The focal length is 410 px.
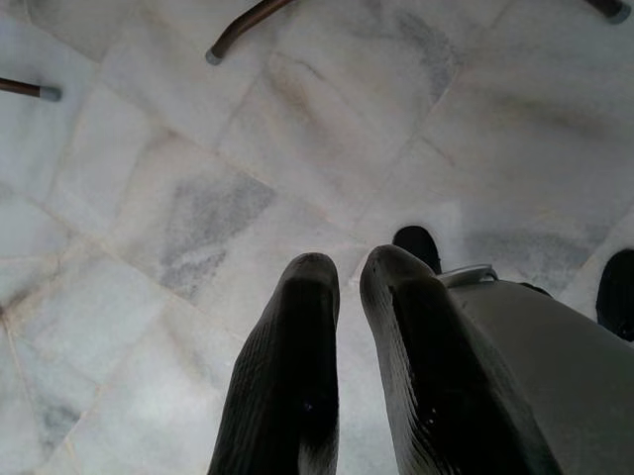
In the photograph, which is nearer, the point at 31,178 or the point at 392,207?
the point at 392,207

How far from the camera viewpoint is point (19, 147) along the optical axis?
0.800 meters

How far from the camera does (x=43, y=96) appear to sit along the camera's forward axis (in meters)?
0.763

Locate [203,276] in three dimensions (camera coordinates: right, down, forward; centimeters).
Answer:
(-21.1, 6.8, 72.3)

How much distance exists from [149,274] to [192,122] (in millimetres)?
290

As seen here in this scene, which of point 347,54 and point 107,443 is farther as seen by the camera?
point 107,443

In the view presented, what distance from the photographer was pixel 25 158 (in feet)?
2.613

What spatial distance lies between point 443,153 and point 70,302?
742 mm

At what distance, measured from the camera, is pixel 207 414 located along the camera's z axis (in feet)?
2.403

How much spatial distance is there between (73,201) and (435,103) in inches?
27.15

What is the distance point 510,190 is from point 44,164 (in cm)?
86.0

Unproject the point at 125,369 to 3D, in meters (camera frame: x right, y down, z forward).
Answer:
(-0.372, 0.249, 0.760)

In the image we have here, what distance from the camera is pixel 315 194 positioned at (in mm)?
683

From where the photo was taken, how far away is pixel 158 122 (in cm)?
73.3

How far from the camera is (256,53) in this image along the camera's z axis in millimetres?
696

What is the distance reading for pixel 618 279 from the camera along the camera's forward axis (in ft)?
1.971

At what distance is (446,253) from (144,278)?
54.1 centimetres

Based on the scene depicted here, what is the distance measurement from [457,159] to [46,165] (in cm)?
77.2

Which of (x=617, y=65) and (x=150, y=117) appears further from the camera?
(x=150, y=117)

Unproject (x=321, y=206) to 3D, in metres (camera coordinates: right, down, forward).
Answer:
(0.000, -0.054, 0.681)

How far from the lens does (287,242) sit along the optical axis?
0.693m
